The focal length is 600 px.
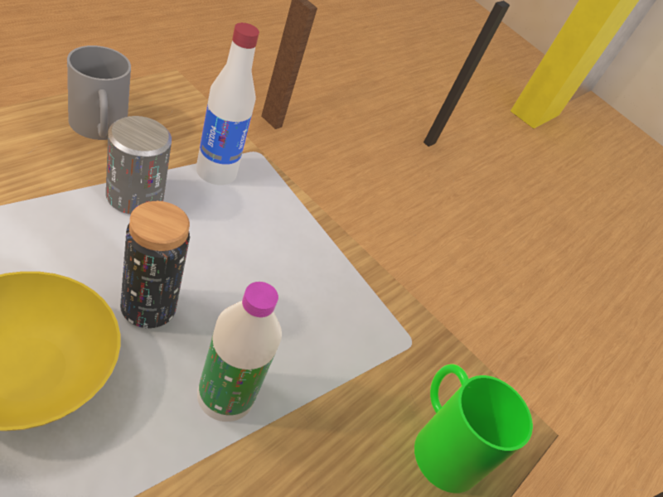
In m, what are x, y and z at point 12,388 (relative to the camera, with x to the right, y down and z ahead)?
(-0.312, 0.137, 0.583)

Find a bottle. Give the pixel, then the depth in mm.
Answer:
(240, 354), 538 mm

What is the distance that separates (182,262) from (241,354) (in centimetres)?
13.4

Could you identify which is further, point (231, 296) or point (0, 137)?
point (0, 137)

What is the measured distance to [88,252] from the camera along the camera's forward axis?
72.0 cm

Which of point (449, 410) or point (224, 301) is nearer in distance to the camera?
point (449, 410)

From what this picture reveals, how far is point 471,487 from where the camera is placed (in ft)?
2.155

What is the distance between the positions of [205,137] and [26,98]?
1.513m

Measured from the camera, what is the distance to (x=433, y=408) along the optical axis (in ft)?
2.262

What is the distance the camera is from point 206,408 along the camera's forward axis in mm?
622

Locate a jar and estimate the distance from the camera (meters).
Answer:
[153, 263], 0.588 meters

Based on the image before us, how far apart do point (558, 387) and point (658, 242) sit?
1.119m

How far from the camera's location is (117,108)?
32.68 inches

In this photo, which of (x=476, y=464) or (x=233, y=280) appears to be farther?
(x=233, y=280)

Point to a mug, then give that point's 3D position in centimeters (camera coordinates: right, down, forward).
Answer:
(97, 92), at (-31.2, -20.8, 79.5)

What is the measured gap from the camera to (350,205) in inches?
84.47

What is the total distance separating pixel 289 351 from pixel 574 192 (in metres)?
2.285

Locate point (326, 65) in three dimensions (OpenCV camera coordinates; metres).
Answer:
(-0.025, -0.841, 2.743)

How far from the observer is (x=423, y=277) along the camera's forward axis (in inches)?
79.26

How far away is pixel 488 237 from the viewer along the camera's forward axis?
2262 mm
